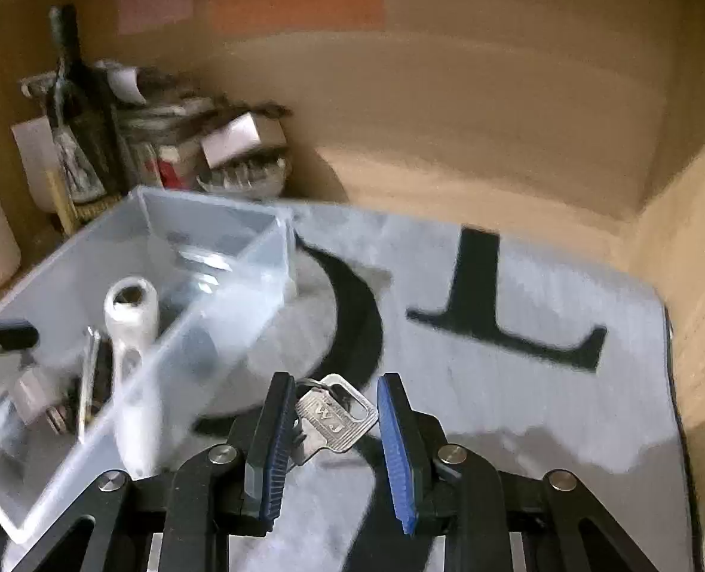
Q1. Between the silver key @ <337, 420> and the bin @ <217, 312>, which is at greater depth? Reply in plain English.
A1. The bin.

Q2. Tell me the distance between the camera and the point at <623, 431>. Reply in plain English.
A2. It's roughly 7.7in from the lens.

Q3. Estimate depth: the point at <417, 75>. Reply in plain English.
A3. 13.3in.

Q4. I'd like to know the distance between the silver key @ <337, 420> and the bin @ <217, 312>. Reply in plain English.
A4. That's roughly 4.4in.

